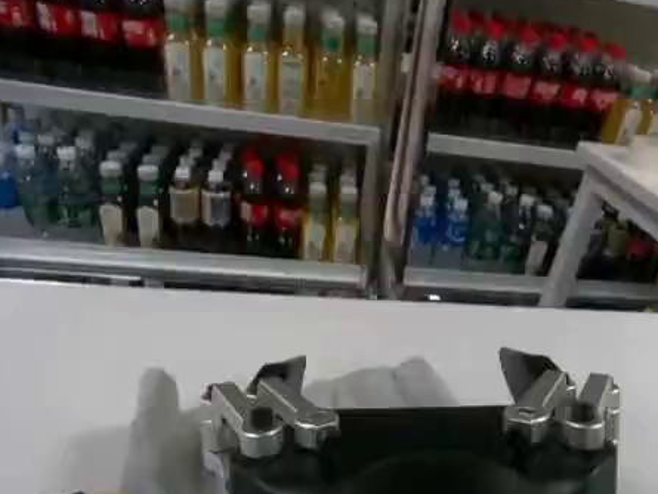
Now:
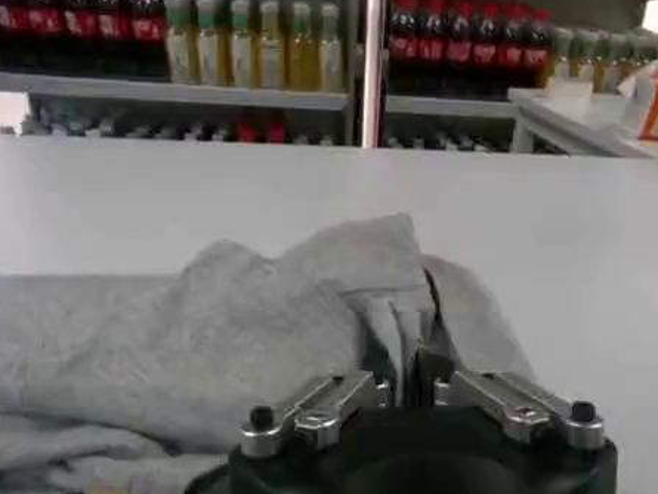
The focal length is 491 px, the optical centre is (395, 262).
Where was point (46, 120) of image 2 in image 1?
[13, 124]
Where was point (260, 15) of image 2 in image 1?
[283, 26]
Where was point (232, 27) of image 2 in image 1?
[247, 37]
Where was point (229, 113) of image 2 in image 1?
[235, 135]
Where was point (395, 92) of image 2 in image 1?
[437, 128]
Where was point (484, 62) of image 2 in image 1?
[544, 101]
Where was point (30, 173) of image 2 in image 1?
out of view
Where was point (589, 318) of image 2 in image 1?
out of view
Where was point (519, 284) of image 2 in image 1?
out of view
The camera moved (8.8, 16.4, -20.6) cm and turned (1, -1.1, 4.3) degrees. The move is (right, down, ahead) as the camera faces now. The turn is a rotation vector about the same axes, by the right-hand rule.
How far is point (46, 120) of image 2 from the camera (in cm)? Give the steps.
Same point in image 1: (13, 124)
Lens distortion: small
Without the rotation = (13, 124) rotated by (-1, 1.1, -4.3) degrees = (21, 163)
Shift in y = 163 − 120 = 43 px
Pixels from centre = 163 − 262 = -99 px
Depth = (focal length × move down − pixels from centre × move ahead) ÷ shift = (491 × 16.4 − (-99) × (-20.6)) ÷ 43 = (8052.4 − 2039.4) ÷ 43 = 6013 ÷ 43 = 139.8 cm
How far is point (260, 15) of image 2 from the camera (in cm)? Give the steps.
Same point in image 1: (283, 26)
Lens distortion: small
Without the rotation = (283, 26) rotated by (-1, 1.1, -4.3) degrees = (277, 46)
Shift in y = 46 − 15 = 31 px
Pixels from centre = 46 − 262 = -216 px
Depth = (focal length × move down − pixels from centre × move ahead) ÷ shift = (491 × 16.4 − (-216) × (-20.6)) ÷ 31 = (8052.4 − 4449.6) ÷ 31 = 3602.8 ÷ 31 = 116.2 cm
